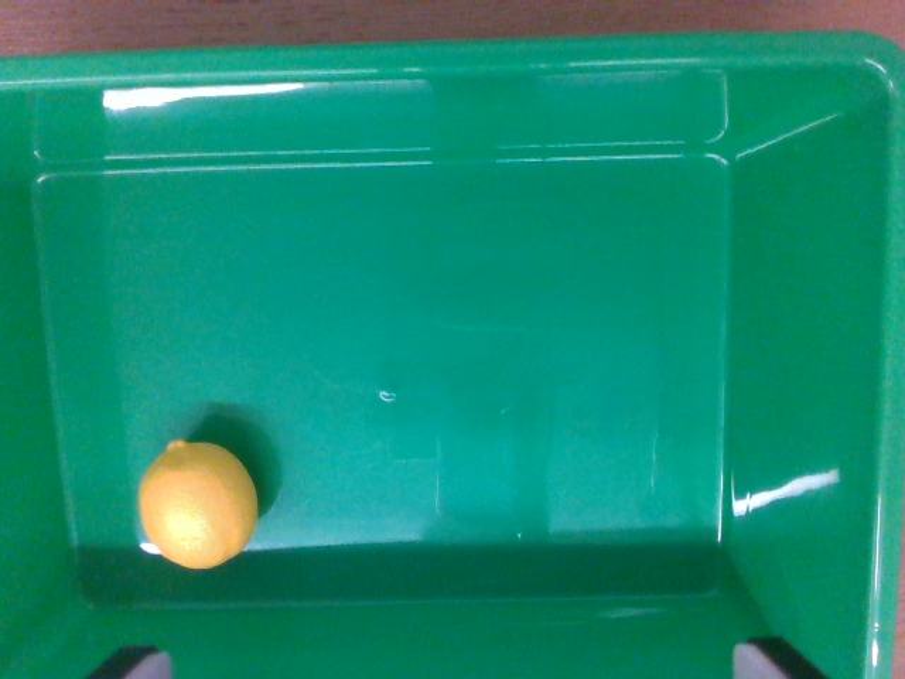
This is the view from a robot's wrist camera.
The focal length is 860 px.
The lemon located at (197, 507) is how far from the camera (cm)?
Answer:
40
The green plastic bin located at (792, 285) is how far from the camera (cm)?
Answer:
37
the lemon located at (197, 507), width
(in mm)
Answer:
57
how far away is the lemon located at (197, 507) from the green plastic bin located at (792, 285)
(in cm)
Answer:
28
